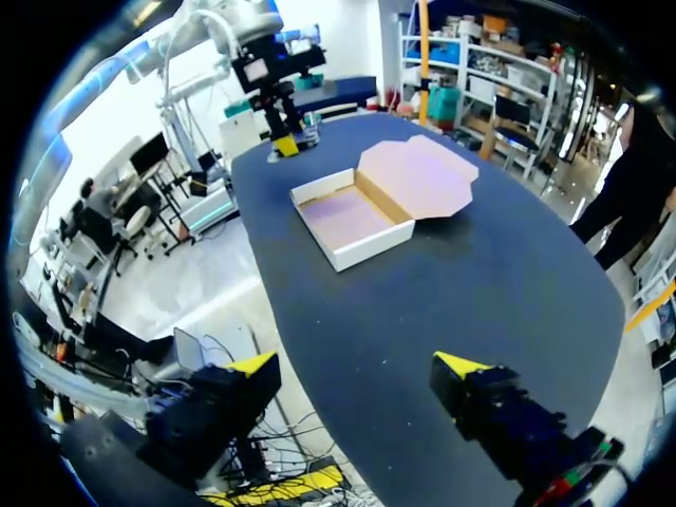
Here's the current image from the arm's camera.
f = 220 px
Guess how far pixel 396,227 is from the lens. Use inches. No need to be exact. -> 13 inches
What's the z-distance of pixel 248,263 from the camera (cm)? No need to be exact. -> 135 centimeters
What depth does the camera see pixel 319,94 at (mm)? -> 1257 millimeters
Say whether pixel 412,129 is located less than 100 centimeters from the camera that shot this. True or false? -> True
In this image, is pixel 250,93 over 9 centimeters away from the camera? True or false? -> True
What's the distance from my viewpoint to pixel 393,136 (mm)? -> 636 millimeters
